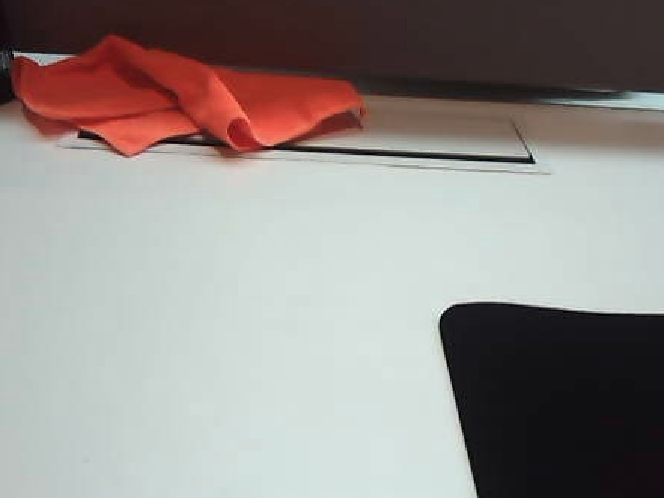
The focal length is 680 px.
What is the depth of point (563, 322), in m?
0.405
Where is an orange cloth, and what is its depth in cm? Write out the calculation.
Position in the image: (133, 94)
Edges: (12, 73), (306, 132)
Span in pixels = √((306 − 12)² + (132 − 73)²) = 300 px
Real span ≈ 25.0 cm
Distance from the camera = focal length × real span / span in pixels = 680 × 25.0 / 300 = 56.7 cm
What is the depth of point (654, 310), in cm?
42.7
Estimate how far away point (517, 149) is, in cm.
60.3
